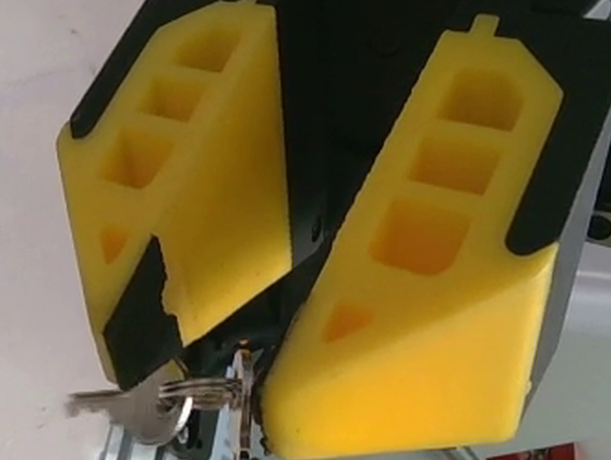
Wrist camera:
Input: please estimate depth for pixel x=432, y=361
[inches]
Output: 3.5 in
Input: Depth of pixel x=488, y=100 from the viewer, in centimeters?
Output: 10.6 cm
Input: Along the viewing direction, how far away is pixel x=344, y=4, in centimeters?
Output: 13.7 cm
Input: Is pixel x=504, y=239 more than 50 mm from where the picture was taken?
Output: Yes
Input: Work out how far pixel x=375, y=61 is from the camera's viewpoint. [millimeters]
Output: 142 mm
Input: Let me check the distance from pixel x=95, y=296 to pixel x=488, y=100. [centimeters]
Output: 6.2 cm
